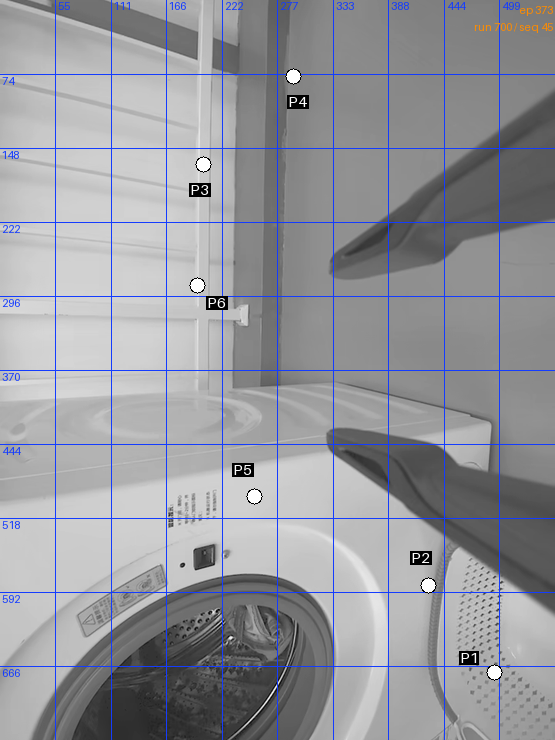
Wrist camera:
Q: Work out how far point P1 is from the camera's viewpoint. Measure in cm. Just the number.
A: 52.8
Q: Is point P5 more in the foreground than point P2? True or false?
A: True
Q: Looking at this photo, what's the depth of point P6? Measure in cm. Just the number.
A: 112.4
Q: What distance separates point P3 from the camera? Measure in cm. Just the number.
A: 111.2
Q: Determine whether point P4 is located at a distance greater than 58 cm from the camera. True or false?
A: True
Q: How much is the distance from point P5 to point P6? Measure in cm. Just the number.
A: 87.0
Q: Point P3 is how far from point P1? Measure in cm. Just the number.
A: 131.4
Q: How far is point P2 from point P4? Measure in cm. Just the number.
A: 127.0
